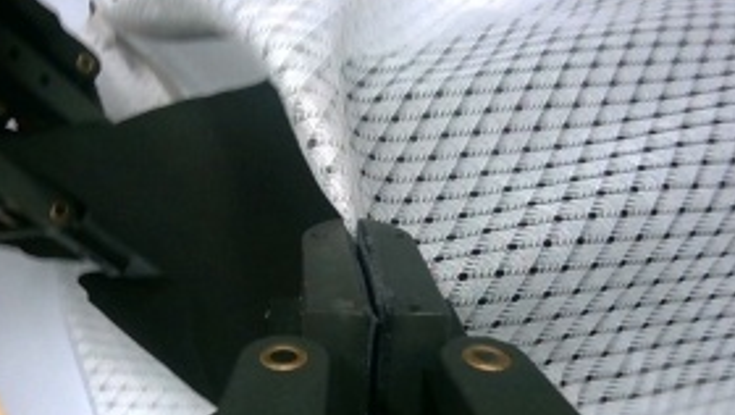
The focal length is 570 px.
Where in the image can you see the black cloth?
(208, 221)

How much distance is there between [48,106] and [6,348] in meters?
0.106

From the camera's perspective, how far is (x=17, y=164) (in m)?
0.146

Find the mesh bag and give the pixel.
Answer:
(589, 143)

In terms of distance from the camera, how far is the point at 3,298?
214mm

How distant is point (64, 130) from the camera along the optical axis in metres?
0.160

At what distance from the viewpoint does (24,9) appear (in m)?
0.156

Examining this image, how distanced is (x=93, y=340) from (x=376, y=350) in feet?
0.541

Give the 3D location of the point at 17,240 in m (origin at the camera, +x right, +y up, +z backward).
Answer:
(-0.105, -0.010, -0.160)

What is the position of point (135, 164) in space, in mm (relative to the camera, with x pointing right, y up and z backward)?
(-72, 13, -169)

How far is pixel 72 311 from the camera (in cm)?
21.0

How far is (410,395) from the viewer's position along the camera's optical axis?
3.16 inches

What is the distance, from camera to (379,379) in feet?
0.267

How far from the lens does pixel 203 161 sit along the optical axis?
176mm

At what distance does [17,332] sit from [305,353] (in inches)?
7.51
